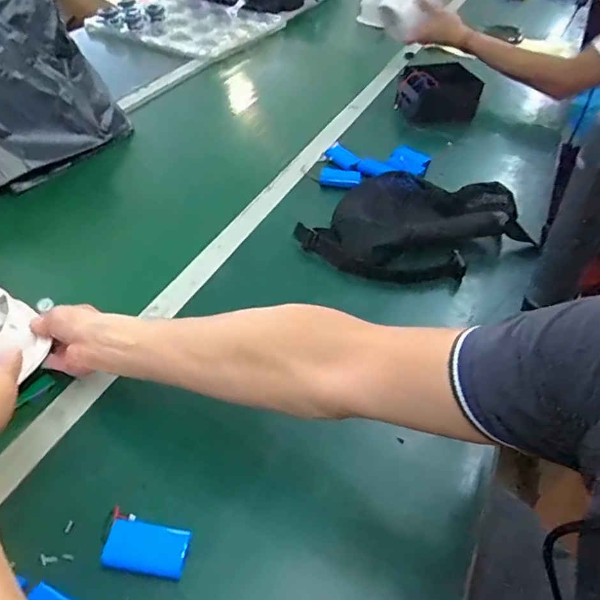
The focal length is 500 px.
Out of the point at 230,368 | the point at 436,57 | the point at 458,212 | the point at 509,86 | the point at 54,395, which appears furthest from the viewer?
the point at 436,57

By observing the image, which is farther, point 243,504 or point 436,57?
point 436,57

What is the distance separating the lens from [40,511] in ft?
1.453

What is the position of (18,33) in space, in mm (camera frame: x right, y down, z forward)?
(-461, -437, 813)

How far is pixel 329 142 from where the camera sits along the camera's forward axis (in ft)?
3.831

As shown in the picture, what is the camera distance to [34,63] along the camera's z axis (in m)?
0.839

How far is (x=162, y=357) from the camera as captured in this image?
1.418 feet

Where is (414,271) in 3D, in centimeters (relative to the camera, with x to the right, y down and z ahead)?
(16.1, -4.1, 69.7)

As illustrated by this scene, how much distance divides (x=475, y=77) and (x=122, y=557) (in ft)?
3.535

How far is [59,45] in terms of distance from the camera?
87.2cm

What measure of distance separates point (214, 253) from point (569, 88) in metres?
0.980

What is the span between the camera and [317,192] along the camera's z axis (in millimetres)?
848

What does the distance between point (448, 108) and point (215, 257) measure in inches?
26.09

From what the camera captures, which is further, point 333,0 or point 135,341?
point 333,0

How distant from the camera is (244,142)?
143.2 centimetres

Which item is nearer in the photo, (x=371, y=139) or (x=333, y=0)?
(x=371, y=139)

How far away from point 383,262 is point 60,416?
0.455 meters

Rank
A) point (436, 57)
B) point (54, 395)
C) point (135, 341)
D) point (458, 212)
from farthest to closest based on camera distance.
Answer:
point (436, 57) → point (458, 212) → point (54, 395) → point (135, 341)

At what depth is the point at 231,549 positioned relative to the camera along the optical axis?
1.421ft

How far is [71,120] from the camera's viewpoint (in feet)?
2.968

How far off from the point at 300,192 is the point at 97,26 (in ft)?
2.938

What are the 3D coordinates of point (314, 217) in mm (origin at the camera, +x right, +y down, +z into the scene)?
(25, -140, 844)

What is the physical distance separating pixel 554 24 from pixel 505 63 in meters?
1.315
